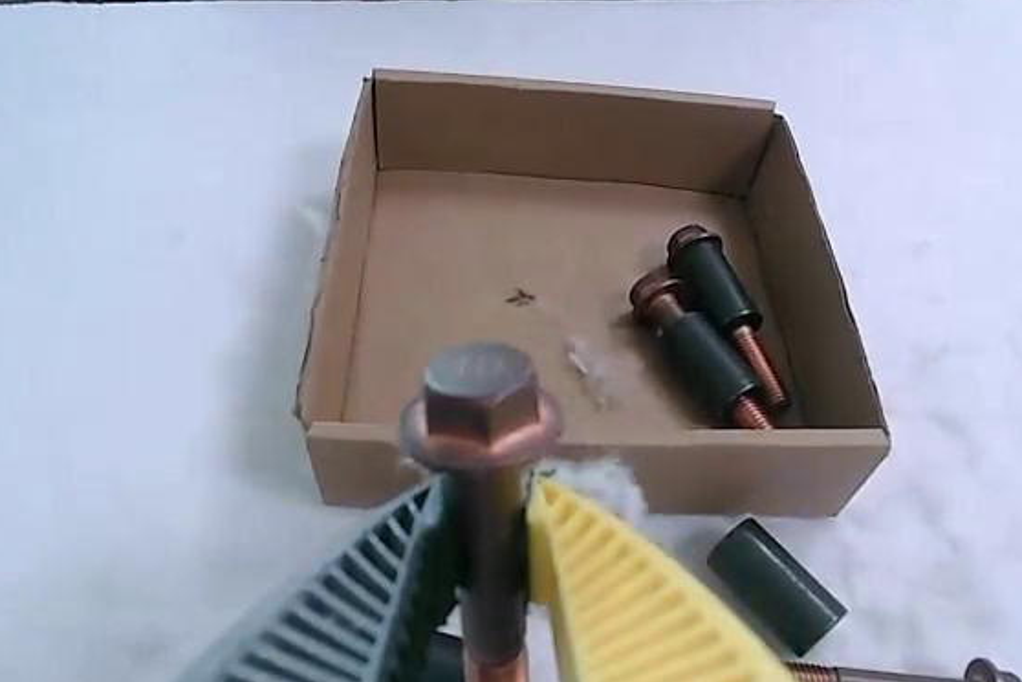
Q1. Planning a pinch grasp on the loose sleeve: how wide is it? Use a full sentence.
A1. The loose sleeve is roughly 1.9 cm across.

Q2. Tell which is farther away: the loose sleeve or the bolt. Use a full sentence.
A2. Checking the loose sleeve against the bolt, the farther from the camera turns out to be the loose sleeve.

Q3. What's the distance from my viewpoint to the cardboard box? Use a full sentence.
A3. Looking through the camera, the cardboard box is about 32.2 cm away.

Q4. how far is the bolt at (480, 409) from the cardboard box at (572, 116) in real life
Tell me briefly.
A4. Straight-line distance, the cardboard box to the bolt: 23.6 cm.

